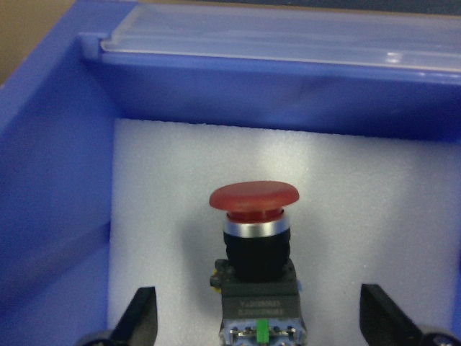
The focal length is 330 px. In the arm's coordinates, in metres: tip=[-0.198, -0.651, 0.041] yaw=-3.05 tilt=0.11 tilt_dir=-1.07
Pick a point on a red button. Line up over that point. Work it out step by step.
Red button: pixel (250, 202)
Going straight down, the gripper lands at: (256, 293)
Error right in the picture ≈ -0.002 m
Error up in the picture ≈ 0.045 m
Picture right, in the arm's axes = (cos(yaw), sin(yaw)) = (cos(-3.05), sin(-3.05)) = (-0.996, -0.091)
Picture up, in the arm's axes = (-sin(yaw), cos(yaw)) = (0.091, -0.996)
Move = error right * picture right + error up * picture up = -0.002 * (-0.996, -0.091) + 0.045 * (0.091, -0.996) = (0.006, -0.045) m
Target = tip + move = (-0.198, -0.651) + (0.006, -0.045) = (-0.192, -0.696) m
Length of the move = sqrt(0.006^2 + (-0.045)^2) = 0.045 m
Lined up before moving (within 0.02 m)? 0.045 >= 0.02, so no
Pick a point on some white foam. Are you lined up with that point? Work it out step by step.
White foam: pixel (375, 218)
Going straight down, the gripper lands at: (256, 293)
Error right in the picture ≈ 0.060 m
Error up in the picture ≈ 0.034 m
Picture right, in the arm's axes = (cos(yaw), sin(yaw)) = (cos(-3.05), sin(-3.05)) = (-0.996, -0.091)
Picture up, in the arm's axes = (-sin(yaw), cos(yaw)) = (0.091, -0.996)
Move = error right * picture right + error up * picture up = 0.060 * (-0.996, -0.091) + 0.034 * (0.091, -0.996) = (-0.057, -0.039) m
Target = tip + move = (-0.198, -0.651) + (-0.057, -0.039) = (-0.255, -0.690) m
Length of the move = sqrt((-0.057)^2 + (-0.039)^2) = 0.069 m
Lined up (within 0.02 m)? 0.069 >= 0.02, so no
